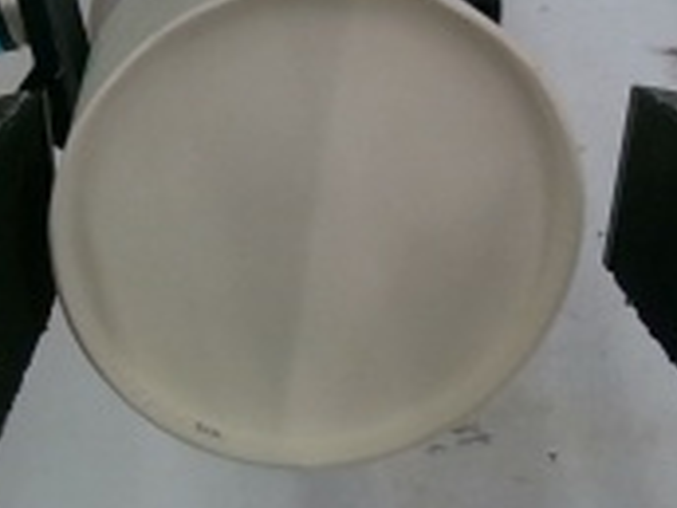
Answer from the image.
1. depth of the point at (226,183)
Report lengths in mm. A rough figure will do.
87 millimeters
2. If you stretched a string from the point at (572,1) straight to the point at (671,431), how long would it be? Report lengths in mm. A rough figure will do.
143 millimeters
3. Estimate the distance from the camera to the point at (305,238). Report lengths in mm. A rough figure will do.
90 millimeters
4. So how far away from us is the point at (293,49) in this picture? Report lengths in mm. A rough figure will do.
83 millimeters
